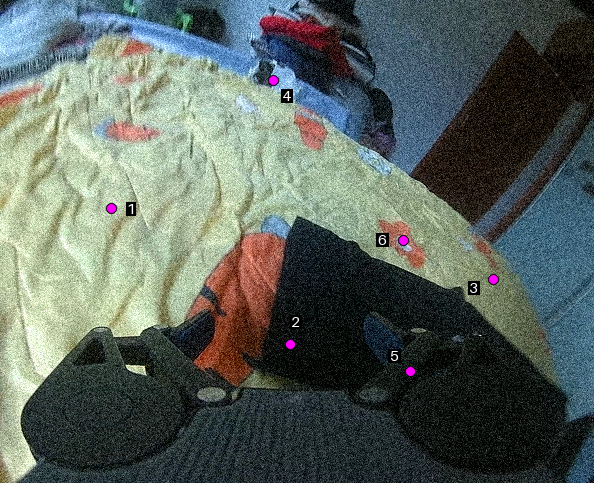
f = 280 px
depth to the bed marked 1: 19.9 centimeters
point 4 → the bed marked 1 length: 76.1 centimeters
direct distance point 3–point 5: 64.3 centimeters
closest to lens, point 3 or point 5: point 5
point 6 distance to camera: 41.8 centimeters
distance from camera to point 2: 18.7 centimeters
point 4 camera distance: 76.2 centimeters
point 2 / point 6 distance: 30.2 centimeters
